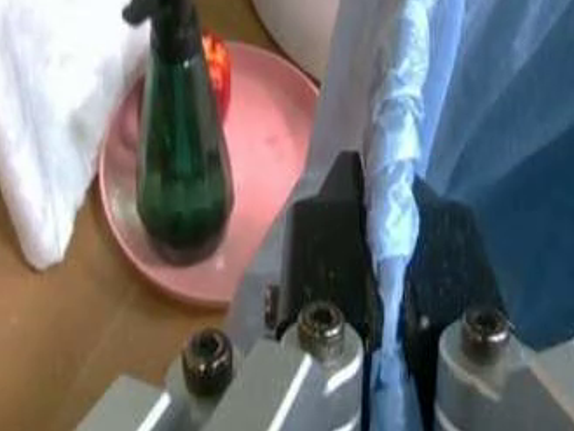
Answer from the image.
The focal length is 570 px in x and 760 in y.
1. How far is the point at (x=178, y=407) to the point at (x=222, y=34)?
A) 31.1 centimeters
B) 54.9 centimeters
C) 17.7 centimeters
B
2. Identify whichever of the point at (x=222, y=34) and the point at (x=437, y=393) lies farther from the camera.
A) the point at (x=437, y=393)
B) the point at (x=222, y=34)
B
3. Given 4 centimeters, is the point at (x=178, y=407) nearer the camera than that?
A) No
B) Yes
A
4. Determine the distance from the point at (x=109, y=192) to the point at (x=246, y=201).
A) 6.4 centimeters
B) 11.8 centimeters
B
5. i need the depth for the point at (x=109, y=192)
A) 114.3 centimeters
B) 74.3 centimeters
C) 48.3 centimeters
C
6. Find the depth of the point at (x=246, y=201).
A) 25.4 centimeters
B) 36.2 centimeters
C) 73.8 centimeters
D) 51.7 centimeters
D
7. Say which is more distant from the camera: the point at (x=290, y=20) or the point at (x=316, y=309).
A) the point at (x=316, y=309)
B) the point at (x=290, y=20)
B
